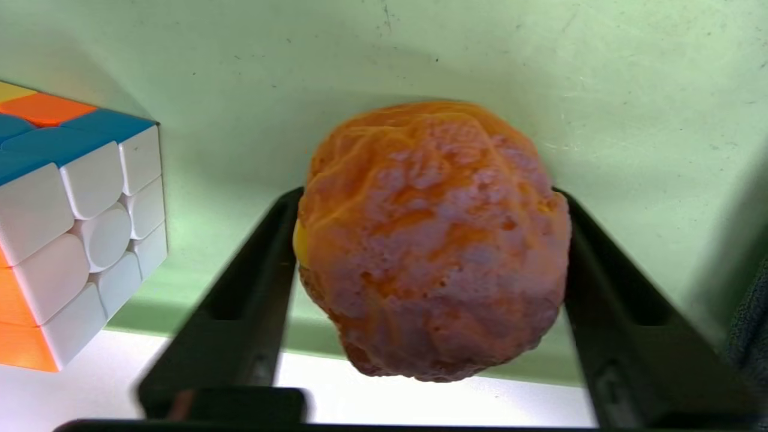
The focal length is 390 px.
Query: How far from the camera would you say the round brown bun is?
Result: 7.2 centimeters.
Query: How wide does the hand have to open to take the round brown bun?
Result: 5.8 centimeters.
